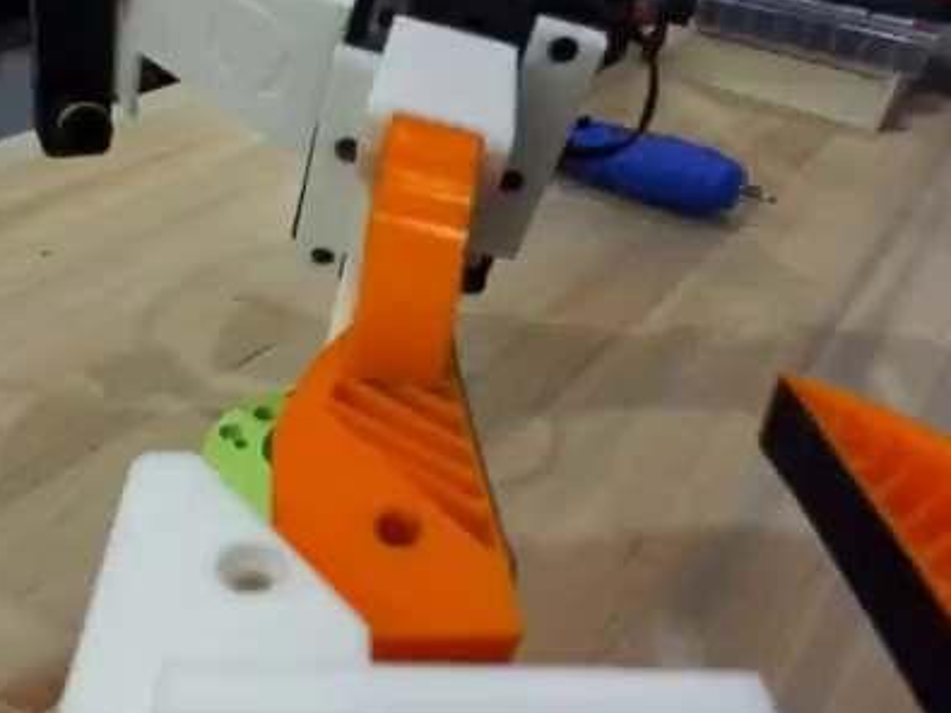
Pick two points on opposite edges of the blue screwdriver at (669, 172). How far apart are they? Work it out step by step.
Actual span ≈ 4.8 cm
Opposite edges: (658, 208), (681, 139)
Span in pixels = √((681 - 658)² + (208 - 139)²) = 73 px
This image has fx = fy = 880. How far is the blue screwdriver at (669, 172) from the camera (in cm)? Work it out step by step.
Depth = focal length × actual span / span in pixels = 880 × 4.8 / 73 = 57.9 cm
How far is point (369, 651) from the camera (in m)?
0.101
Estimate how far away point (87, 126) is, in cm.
31.7
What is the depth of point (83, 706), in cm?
8.8
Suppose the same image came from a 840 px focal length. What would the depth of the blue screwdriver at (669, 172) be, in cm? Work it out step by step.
Depth = focal length × actual span / span in pixels = 840 × 4.8 / 73 = 55.2 cm
